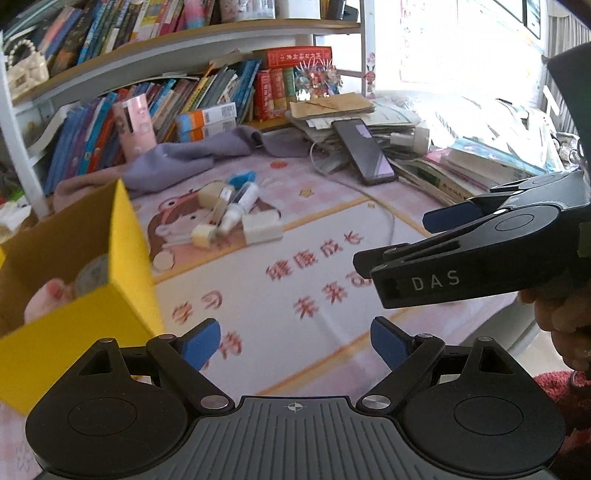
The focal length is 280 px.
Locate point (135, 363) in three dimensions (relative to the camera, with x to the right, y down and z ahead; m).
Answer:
(-0.058, 0.039, 0.081)

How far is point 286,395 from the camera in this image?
8.49 inches

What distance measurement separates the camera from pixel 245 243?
14.53 inches

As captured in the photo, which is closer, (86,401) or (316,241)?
(86,401)

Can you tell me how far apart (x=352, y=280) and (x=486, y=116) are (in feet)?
4.816

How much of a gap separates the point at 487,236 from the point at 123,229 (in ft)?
0.987

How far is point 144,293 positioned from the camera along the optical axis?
24.0 cm

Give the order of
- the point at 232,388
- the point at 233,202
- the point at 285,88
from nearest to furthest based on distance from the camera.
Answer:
the point at 232,388, the point at 233,202, the point at 285,88

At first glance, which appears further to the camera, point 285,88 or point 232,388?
point 285,88

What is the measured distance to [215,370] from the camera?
0.234 m

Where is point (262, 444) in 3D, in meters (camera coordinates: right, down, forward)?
(-0.007, 0.039, 0.046)

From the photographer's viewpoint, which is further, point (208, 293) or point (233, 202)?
point (233, 202)

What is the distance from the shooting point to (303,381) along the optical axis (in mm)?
225

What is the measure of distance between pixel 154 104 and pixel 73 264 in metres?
0.442

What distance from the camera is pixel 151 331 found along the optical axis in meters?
0.206

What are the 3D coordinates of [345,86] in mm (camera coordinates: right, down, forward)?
(152, -527, 738)

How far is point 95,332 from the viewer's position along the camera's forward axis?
169 mm

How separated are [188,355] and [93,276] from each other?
0.271 m

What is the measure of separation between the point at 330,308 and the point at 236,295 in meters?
0.105

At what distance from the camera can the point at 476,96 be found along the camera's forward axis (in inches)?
45.77

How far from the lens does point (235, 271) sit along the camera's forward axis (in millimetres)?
330

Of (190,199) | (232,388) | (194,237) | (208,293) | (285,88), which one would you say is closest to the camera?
(232,388)

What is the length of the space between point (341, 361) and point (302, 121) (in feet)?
1.685
